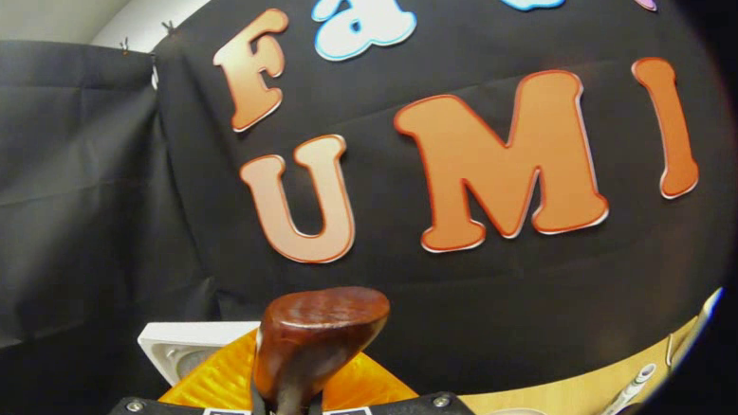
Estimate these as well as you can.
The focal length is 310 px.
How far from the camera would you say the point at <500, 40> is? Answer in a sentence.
From the viewpoint of this photo, the point at <500, 40> is 47.5 cm away.
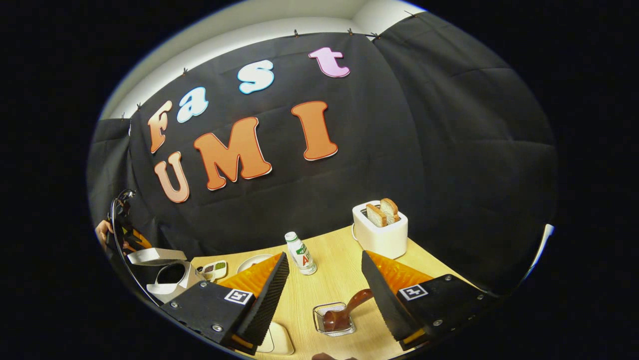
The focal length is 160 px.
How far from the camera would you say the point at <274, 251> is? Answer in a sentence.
From the viewpoint of this photo, the point at <274, 251> is 69.3 cm away.
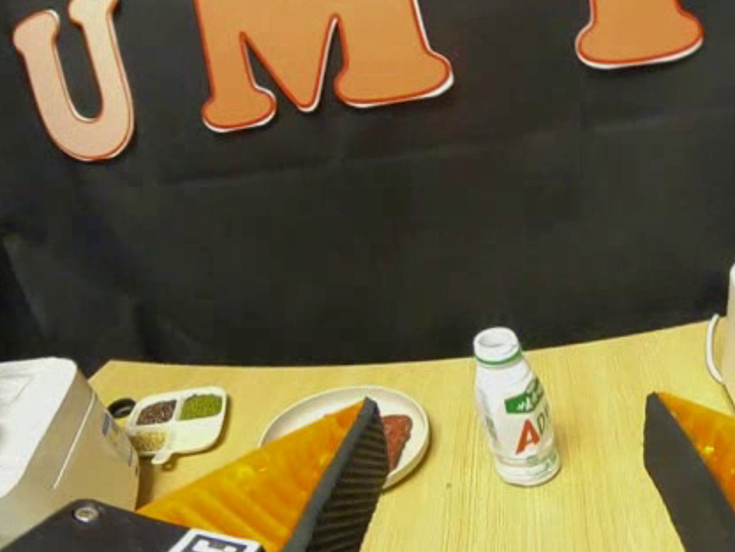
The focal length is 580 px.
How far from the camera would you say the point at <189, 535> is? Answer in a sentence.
From the viewpoint of this photo, the point at <189, 535> is 9.1 cm away.
